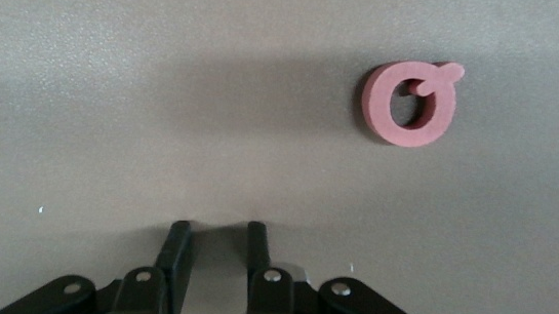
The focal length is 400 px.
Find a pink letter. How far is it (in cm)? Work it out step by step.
Position in the image: (434, 82)
Endpoints: (362, 102), (454, 105)
Apparent span = sqrt((454 - 362)^2 + (105 - 102)^2) = 92 px
True span ≈ 3.4 cm
Distance from the camera = focal length * true span / apparent span = 400 * 3.4 / 92 = 14.8 cm
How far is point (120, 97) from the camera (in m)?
0.153
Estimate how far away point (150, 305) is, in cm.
10.0
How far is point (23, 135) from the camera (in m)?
0.154
